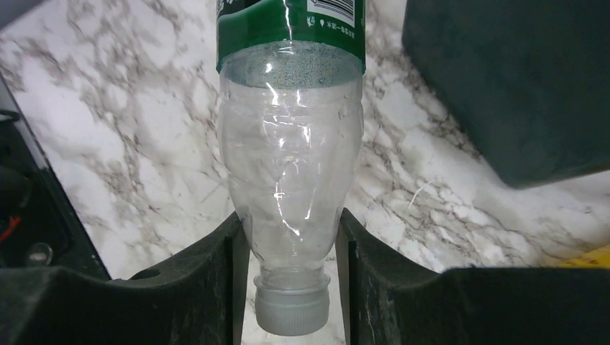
straight-line distance the surface at (45, 57) to the surface at (474, 256): 22.8 inches.
depth at the surface at (332, 256): 12.1 inches.
sensor-to-surface at (411, 281) distance: 2.5 inches.
the surface at (103, 108) → the surface at (411, 281) length: 17.1 inches.
the surface at (45, 57) depth estimate: 16.4 inches.
